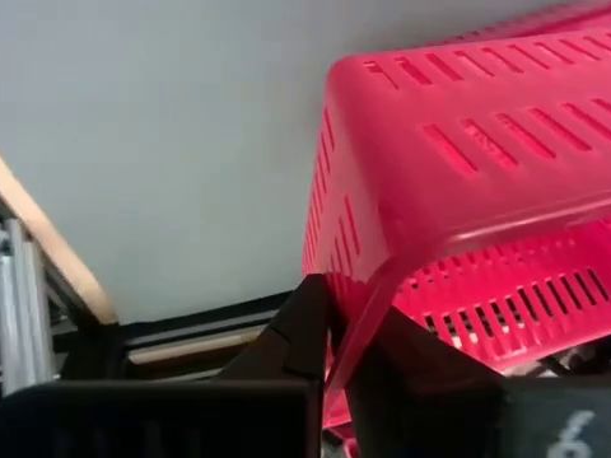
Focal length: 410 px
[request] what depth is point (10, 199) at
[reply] 26.4 centimeters
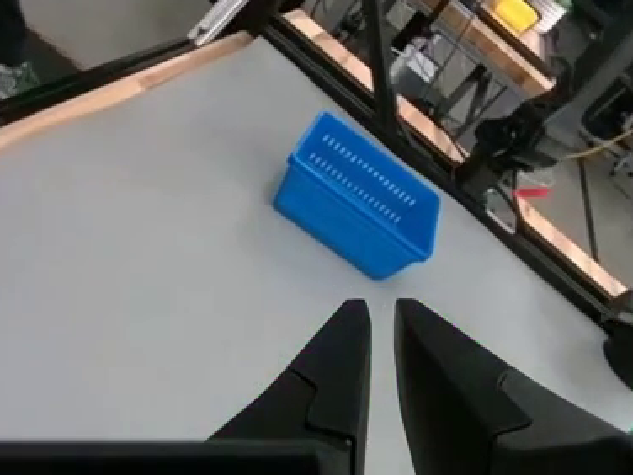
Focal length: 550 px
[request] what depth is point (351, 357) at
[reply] 7.8 centimeters
